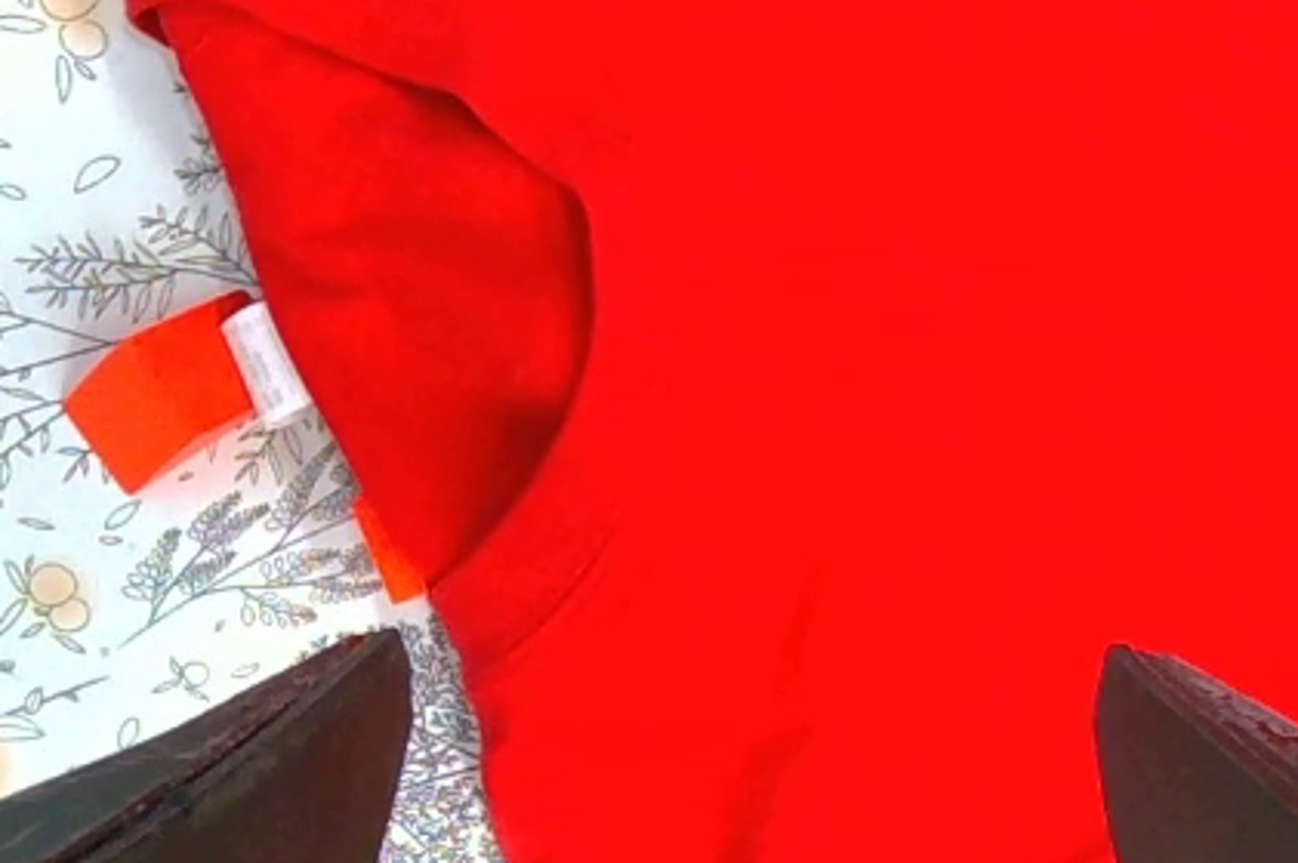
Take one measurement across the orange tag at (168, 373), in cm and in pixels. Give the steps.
Real size ≈ 2.7 cm
Opposite edges: (139, 330), (212, 437)
Apparent size = sqrt((212 - 139)^2 + (437 - 330)^2) = 130 px
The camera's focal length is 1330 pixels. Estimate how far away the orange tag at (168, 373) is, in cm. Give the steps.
Depth = focal length * real size / apparent size = 1330 * 2.7 / 130 = 27.6 cm
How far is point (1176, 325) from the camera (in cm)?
33.9
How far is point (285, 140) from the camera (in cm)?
28.0
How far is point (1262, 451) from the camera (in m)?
0.348
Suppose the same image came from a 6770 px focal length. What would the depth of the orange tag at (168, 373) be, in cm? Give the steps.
Depth = focal length * real size / apparent size = 6770 * 2.7 / 130 = 140.6 cm
